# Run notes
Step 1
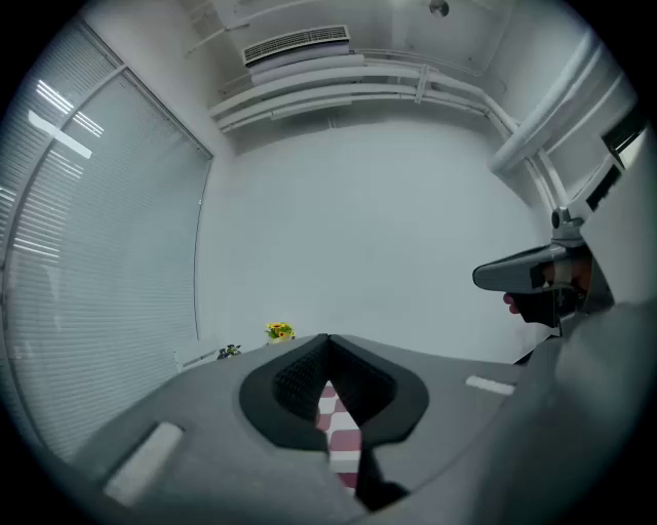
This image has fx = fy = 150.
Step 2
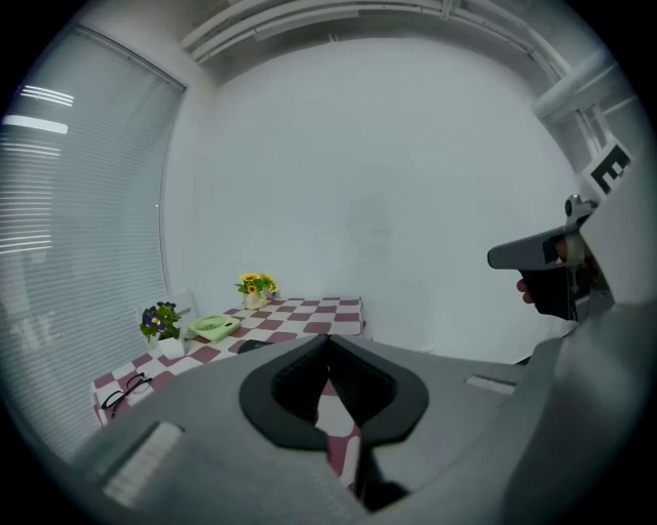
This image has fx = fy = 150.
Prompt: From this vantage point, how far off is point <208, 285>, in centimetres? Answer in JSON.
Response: {"result_cm": 87.4}

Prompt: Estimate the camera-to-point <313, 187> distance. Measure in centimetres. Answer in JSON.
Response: {"result_cm": 69.6}

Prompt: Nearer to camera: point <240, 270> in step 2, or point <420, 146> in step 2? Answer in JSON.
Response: {"result": "point <420, 146> in step 2"}

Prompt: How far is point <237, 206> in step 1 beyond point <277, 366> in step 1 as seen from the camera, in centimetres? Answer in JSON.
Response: {"result_cm": 116.0}

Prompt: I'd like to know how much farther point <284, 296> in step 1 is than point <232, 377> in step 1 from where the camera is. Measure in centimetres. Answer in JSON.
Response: {"result_cm": 98.0}

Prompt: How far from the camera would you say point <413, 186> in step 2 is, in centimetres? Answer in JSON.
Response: {"result_cm": 61.8}

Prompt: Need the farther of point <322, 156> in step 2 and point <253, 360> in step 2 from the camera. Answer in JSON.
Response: {"result": "point <322, 156> in step 2"}

